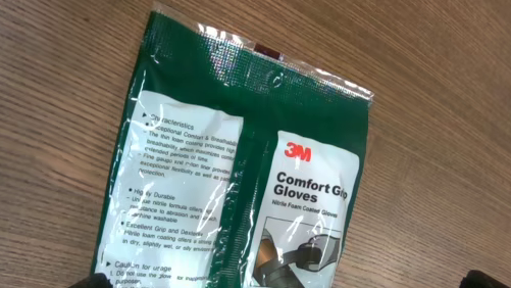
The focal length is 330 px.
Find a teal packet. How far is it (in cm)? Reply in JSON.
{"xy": [240, 148], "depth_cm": 17.2}
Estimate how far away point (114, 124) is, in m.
0.159
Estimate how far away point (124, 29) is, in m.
0.161
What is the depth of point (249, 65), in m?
0.183
